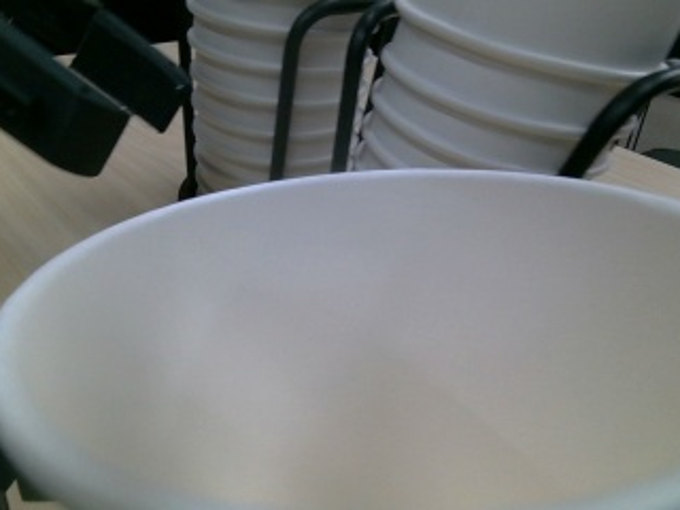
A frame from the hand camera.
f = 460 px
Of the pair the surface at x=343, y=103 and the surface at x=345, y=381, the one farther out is the surface at x=343, y=103.
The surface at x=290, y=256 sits 3 inches from the camera.
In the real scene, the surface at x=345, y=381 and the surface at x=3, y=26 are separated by 4 inches, point to point.
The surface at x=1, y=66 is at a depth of 4 inches.
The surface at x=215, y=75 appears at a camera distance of 8 inches.
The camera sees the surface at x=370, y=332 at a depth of 4 inches.
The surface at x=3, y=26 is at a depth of 4 inches.
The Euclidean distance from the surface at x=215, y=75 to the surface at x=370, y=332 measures 6 inches.
